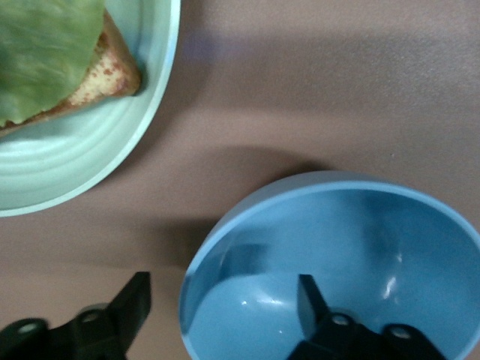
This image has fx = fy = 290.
**image from the wrist: is it up or down to get on the green bowl at pixel (52, 160)**
up

**how much up/down does the arm need to go, in the gripper's frame, to face the blue bowl at pixel (391, 256) straight on**
up by 0.9 in

**distance left right from fingers to the green bowl at pixel (52, 160)?**
left by 3.4 in

